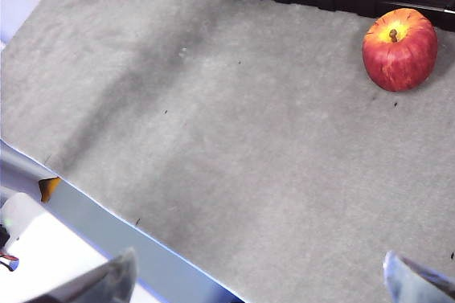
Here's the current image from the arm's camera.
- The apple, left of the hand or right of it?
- right
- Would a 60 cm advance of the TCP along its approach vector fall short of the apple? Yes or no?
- no
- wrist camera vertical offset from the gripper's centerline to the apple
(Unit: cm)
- 8.1 cm up
